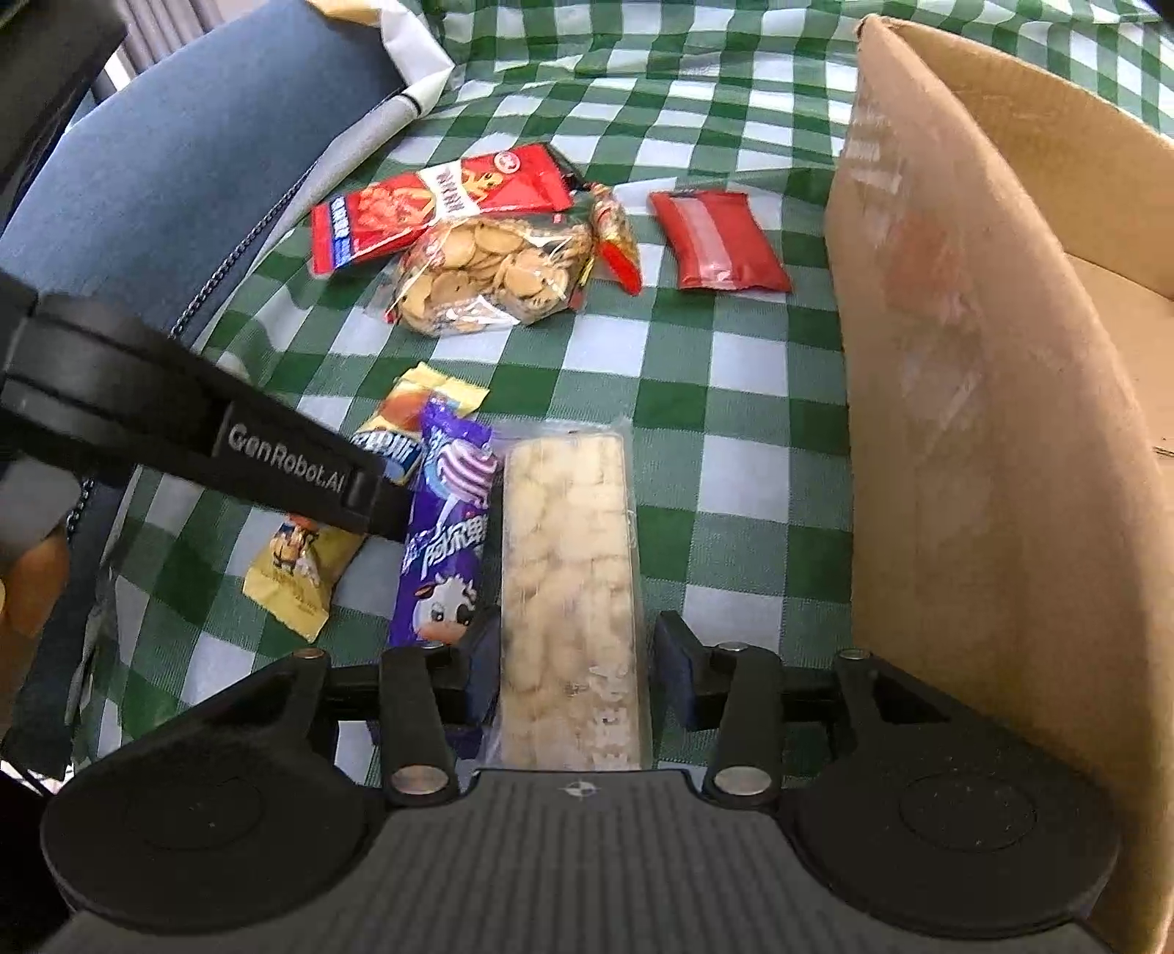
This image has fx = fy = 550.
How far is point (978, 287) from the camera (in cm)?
9.0
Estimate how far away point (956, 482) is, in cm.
10.3
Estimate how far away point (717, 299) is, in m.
0.24
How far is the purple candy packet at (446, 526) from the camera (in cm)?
17.9
